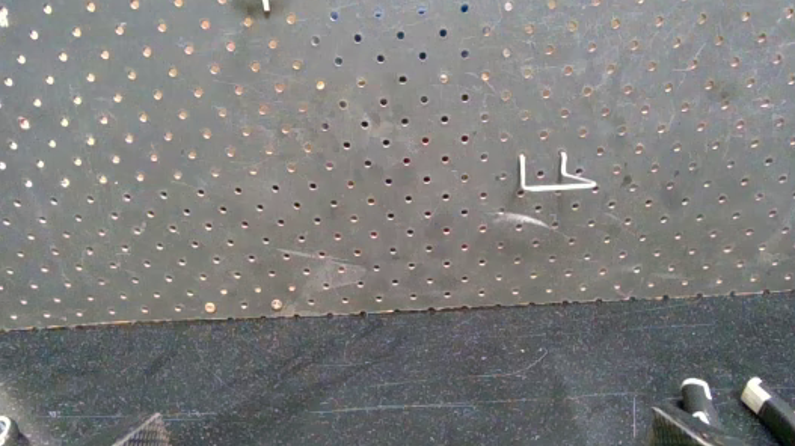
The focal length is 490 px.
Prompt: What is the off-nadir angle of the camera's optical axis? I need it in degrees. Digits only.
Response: 63

